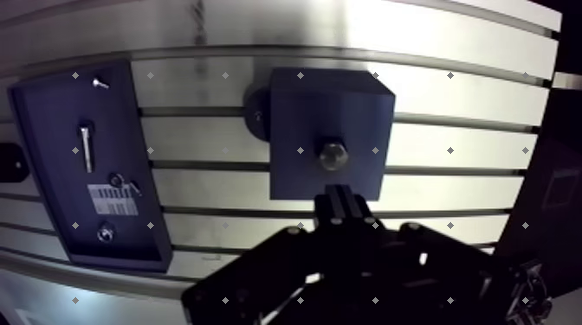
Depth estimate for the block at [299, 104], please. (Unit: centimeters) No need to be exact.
~19 centimetres.
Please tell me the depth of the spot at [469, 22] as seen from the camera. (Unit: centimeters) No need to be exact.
~22 centimetres.
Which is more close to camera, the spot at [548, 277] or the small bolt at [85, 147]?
The small bolt at [85, 147].
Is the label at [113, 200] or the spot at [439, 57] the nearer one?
The spot at [439, 57].
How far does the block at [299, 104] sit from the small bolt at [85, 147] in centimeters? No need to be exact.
~20 centimetres.
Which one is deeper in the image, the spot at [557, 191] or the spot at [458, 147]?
The spot at [557, 191].
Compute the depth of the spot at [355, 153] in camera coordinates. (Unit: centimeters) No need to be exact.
~20 centimetres.
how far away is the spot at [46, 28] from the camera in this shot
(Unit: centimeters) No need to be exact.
~22 centimetres.
